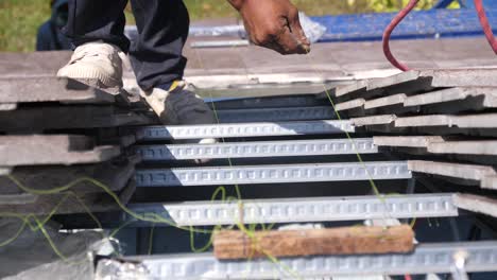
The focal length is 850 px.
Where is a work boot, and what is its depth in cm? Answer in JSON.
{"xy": [181, 109], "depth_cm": 200.1}
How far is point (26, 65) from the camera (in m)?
2.991
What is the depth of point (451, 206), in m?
1.506
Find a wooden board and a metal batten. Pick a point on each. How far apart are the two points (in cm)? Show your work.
Wooden board: pixel (313, 242), depth ≈ 128.5 cm
Metal batten: pixel (301, 210), depth ≈ 148.1 cm
Gap in the image plane ≈ 3.3 cm
Depth gap = 148.1 − 128.5 = 19.6 cm
Distance = √(gap in the image plane² + depth gap²) = √(3.3² + 19.6²) = 19.9 cm
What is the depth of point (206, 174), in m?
1.672
